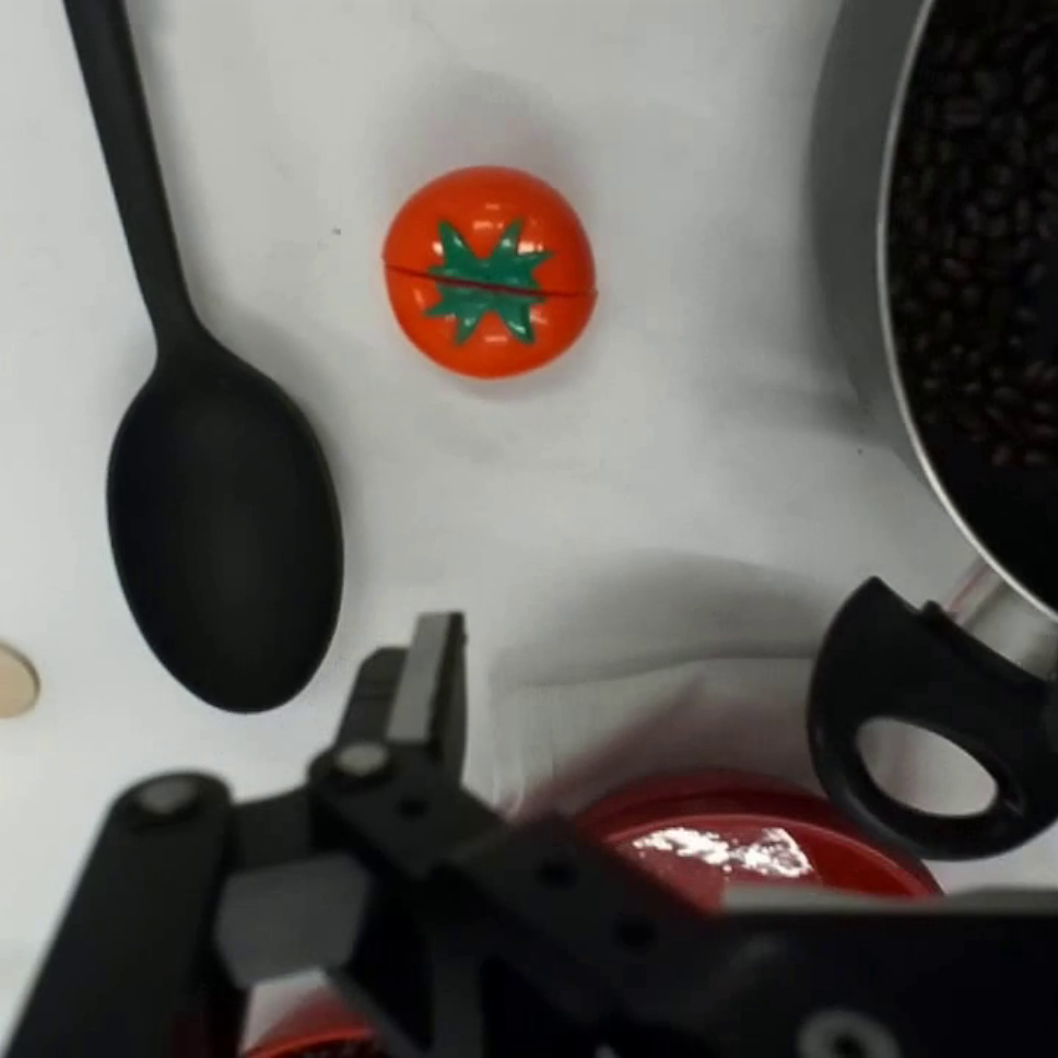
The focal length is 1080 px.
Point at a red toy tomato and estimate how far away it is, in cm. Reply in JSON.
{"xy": [484, 247], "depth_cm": 27.9}
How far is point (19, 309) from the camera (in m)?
0.339
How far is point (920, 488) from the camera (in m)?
0.358
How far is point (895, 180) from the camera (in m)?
0.310
